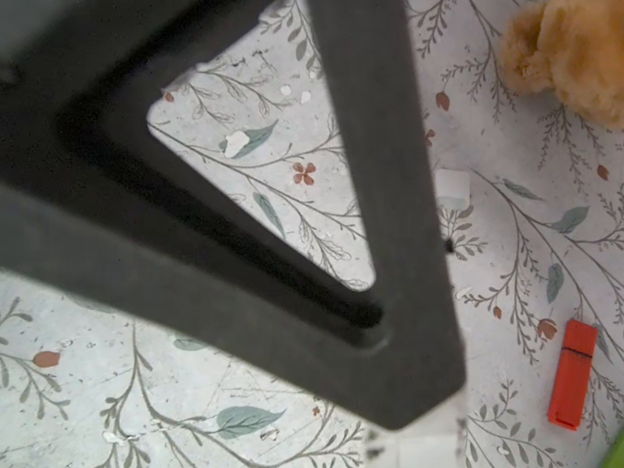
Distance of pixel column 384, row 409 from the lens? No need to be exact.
7 centimeters
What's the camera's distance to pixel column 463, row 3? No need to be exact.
31 centimeters
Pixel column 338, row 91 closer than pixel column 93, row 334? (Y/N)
Y
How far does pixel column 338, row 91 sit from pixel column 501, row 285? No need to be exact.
23 centimeters
